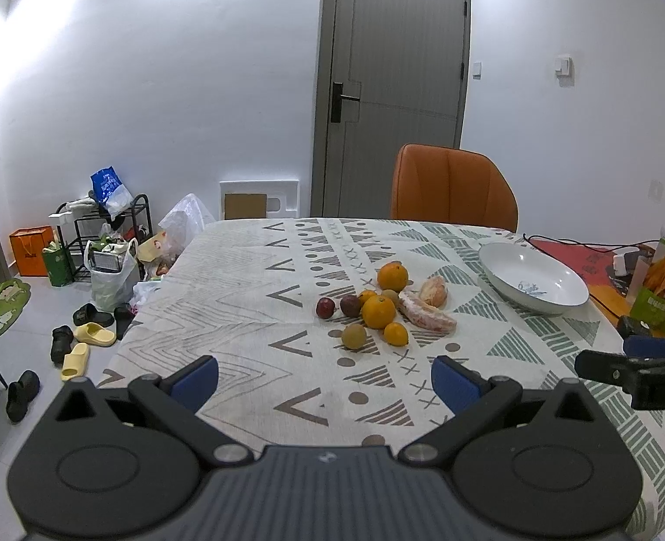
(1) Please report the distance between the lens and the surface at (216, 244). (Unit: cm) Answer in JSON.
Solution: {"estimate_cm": 53.1}
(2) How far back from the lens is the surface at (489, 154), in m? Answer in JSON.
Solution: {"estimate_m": 1.500}
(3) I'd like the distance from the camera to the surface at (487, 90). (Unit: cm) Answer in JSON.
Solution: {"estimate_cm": 140.7}
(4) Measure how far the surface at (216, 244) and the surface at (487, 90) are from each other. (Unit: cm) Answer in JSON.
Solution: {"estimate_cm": 164.3}
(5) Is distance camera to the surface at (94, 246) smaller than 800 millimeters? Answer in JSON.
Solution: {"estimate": false}
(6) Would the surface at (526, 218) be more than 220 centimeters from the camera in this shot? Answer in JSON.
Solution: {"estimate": false}
